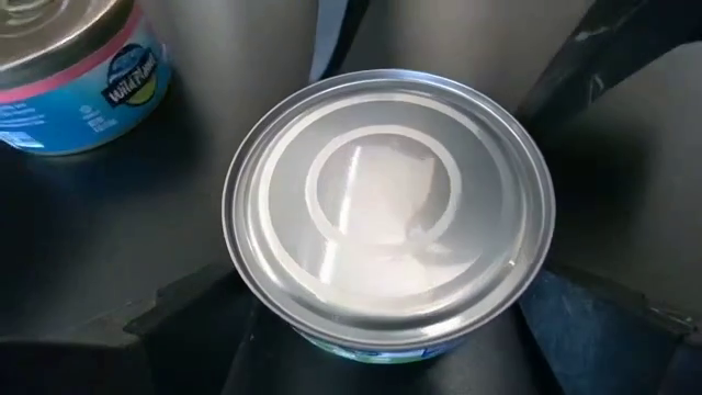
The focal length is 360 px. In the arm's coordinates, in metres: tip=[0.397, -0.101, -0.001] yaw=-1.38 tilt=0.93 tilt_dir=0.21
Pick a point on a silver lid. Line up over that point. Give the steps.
Silver lid: pixel (388, 202)
Spot straight below the gripper: (386, 262)
Offset right in the image: about -0.001 m
Offset up in the image: about 0.002 m
Image right, in the arm's axes = (cos(yaw), sin(yaw)) = (cos(-1.38), sin(-1.38)) = (0.190, -0.982)
Image up, in the arm's axes = (-sin(yaw), cos(yaw)) = (0.982, 0.190)
Move = offset right * image right + offset up * image up = -0.001 * (0.190, -0.982) + 0.002 * (0.982, 0.190) = (0.002, 0.001) m
Target = tip + move = (0.397, -0.101) + (0.002, 0.001) = (0.399, -0.100) m
Length of the move = sqrt(0.002^2 + 0.001^2) = 0.002 m
Lined up to begin with (within 0.02 m)? 0.002 < 0.02, so yes
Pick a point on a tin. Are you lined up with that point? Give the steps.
Tin: pixel (86, 70)
Spot straight below the gripper: (386, 262)
Offset right in the image: about -0.107 m
Offset up in the image: about 0.067 m
Image right, in the arm's axes = (cos(yaw), sin(yaw)) = (cos(-1.38), sin(-1.38)) = (0.190, -0.982)
Image up, in the arm's axes = (-sin(yaw), cos(yaw)) = (0.982, 0.190)
Move = offset right * image right + offset up * image up = -0.107 * (0.190, -0.982) + 0.067 * (0.982, 0.190) = (0.045, 0.118) m
Target = tip + move = (0.397, -0.101) + (0.045, 0.118) = (0.442, 0.017) m
Length of the move = sqrt(0.045^2 + 0.118^2) = 0.126 m
Lined up (within 0.02 m)? 0.126 >= 0.02, so no
